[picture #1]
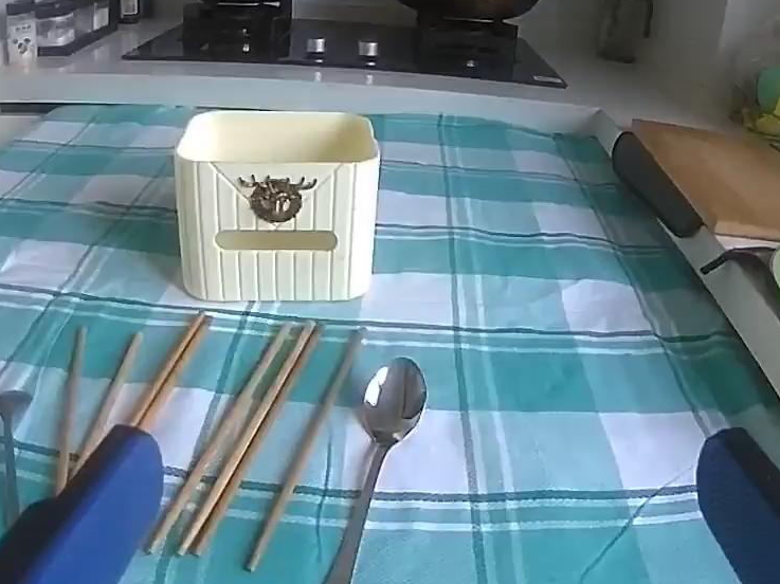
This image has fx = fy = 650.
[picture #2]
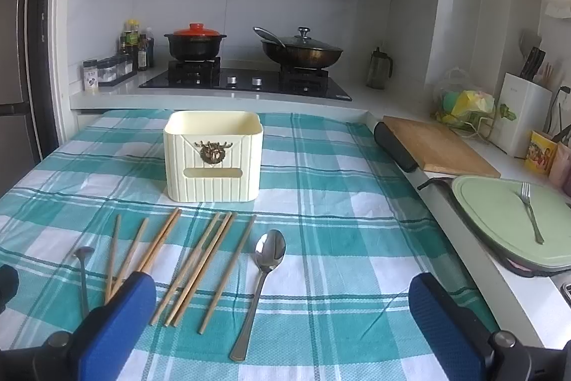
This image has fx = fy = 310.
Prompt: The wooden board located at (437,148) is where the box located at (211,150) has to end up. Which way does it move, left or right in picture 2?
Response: right

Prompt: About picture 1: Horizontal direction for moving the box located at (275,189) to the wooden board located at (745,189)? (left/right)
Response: right

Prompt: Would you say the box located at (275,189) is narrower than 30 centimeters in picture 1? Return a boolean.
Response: true

